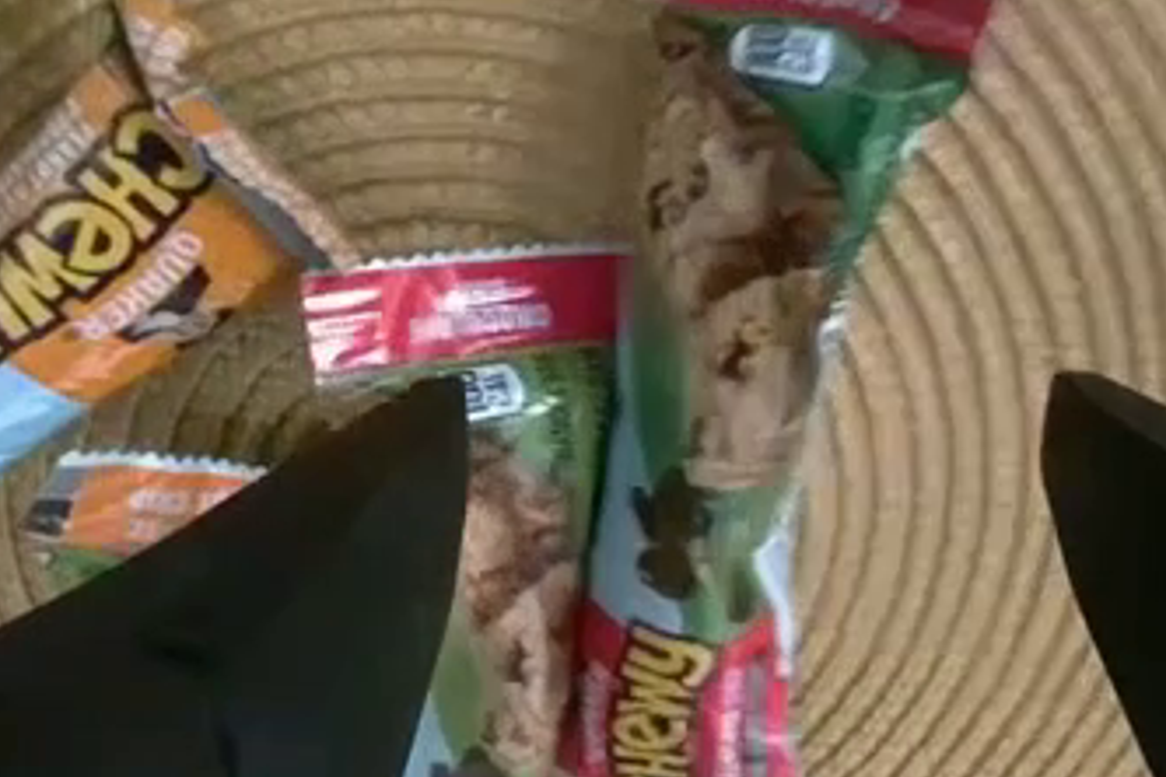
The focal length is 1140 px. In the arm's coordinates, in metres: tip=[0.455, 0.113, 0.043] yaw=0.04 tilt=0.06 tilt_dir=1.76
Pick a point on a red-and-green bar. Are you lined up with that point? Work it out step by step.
Red-and-green bar: pixel (747, 257)
Spot straight below the gripper: (743, 313)
Gap right in the image ≈ 0.000 m
Gap up in the image ≈ 0.006 m
Image right, in the arm's axes = (cos(yaw), sin(yaw)) = (cos(0.04), sin(0.04)) = (0.999, 0.040)
Image up, in the arm's axes = (-sin(yaw), cos(yaw)) = (-0.040, 0.999)
Move = gap right · image right + gap up · image up = 0.000 · (0.999, 0.040) + 0.006 · (-0.040, 0.999) = (0.000, 0.006) m
Target = tip + move = (0.455, 0.113) + (0.000, 0.006) = (0.455, 0.119) m
Distance to move = √(0.000² + 0.006²) = 0.006 m
Lined up (within 0.02 m)? 0.006 < 0.02, so yes
